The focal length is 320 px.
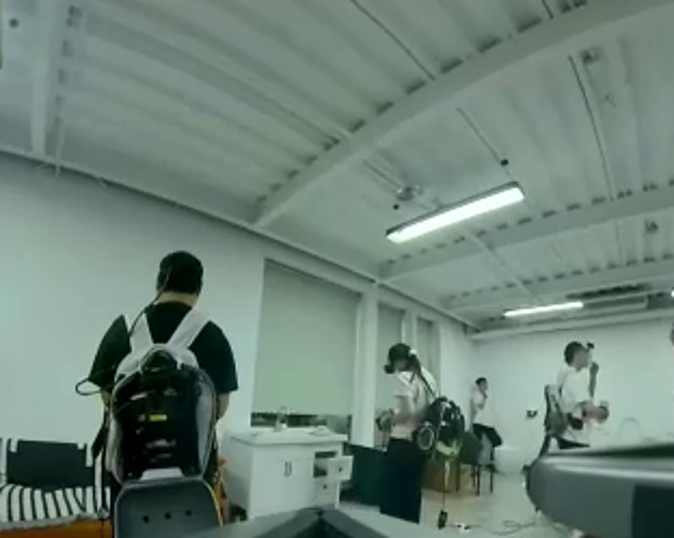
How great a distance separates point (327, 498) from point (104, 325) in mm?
2307

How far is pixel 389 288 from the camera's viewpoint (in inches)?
179.49

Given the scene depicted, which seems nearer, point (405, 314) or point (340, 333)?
point (340, 333)

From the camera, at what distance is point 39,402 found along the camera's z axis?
5.052ft

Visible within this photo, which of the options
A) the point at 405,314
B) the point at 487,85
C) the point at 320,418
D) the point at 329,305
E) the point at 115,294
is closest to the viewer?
the point at 487,85

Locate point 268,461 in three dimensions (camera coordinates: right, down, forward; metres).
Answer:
(-0.496, 1.408, 2.100)

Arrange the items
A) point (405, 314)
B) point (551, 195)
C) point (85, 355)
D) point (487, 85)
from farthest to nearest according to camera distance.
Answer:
point (405, 314) → point (551, 195) → point (85, 355) → point (487, 85)

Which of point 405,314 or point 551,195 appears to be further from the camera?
point 405,314

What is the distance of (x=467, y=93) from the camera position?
1.641 m

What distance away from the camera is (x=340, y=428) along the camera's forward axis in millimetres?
3441

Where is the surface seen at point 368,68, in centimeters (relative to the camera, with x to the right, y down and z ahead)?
(18.2, -111.9, 176.8)

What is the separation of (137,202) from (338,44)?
190.0cm

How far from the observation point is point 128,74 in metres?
1.677

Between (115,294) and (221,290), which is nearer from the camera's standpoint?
(115,294)

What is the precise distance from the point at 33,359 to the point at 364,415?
10.902 feet

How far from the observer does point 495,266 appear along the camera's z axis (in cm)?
399.8

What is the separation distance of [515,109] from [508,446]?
16.401 ft

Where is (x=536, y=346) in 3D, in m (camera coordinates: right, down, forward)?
(3.322, 1.145, 4.923)

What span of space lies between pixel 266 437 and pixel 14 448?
1.775 meters

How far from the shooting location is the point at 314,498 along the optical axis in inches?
89.41

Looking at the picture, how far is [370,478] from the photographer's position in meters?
2.711

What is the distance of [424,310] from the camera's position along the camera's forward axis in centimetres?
505.2

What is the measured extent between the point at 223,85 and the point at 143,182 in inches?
42.26
